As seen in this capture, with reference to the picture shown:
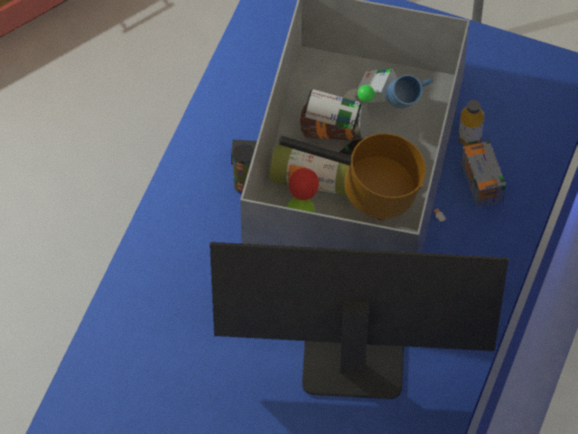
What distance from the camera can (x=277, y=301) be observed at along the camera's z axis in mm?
5041

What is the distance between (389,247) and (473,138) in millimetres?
437

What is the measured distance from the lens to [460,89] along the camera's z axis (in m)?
5.651

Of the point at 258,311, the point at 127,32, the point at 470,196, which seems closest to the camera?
the point at 258,311

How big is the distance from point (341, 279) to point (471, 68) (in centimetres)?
94.4

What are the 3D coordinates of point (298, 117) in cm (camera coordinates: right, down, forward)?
(2.2, -23.3, 560.7)

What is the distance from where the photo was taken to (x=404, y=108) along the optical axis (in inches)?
217.34

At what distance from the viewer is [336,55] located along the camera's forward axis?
5705 millimetres

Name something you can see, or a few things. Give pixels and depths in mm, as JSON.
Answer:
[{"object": "bottle", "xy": [471, 124], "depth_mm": 5491}, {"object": "box", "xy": [483, 174], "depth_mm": 5436}]

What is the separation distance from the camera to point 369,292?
196.31 inches

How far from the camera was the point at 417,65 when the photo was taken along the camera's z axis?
18.628 feet

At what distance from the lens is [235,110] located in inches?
221.33

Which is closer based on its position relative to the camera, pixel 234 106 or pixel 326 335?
pixel 326 335

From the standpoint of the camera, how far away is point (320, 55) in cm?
570.5

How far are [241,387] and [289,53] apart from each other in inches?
32.28

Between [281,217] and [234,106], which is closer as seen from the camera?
[281,217]

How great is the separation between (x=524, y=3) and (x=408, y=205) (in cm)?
170.5

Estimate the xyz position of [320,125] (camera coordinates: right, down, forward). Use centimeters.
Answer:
(7.2, -21.2, 550.3)
